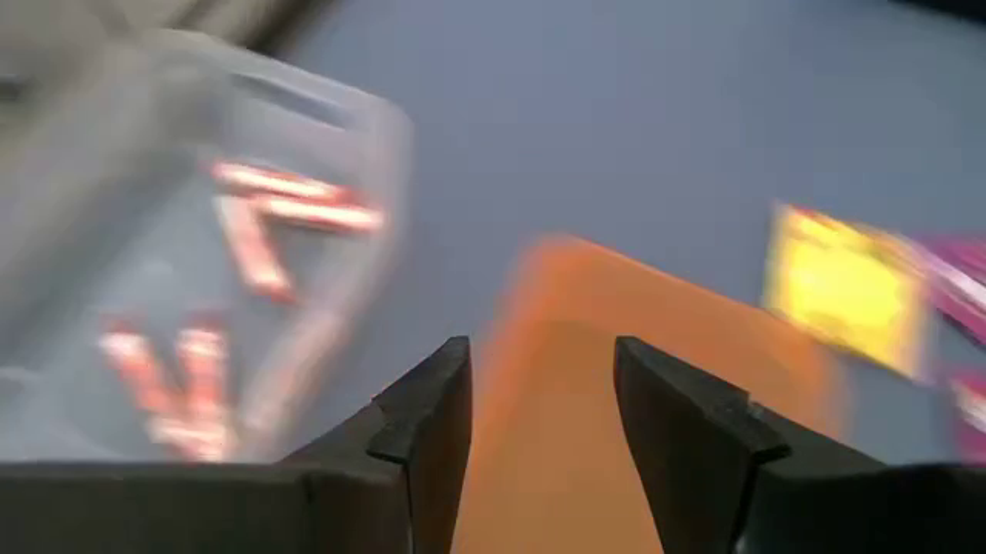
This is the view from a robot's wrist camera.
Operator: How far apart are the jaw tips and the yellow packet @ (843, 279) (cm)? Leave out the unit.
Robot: 24.2
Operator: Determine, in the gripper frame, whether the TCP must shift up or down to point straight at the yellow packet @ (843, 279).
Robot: down
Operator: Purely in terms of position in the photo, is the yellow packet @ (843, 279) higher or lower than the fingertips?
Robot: higher
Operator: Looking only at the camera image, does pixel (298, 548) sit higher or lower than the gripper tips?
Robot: lower
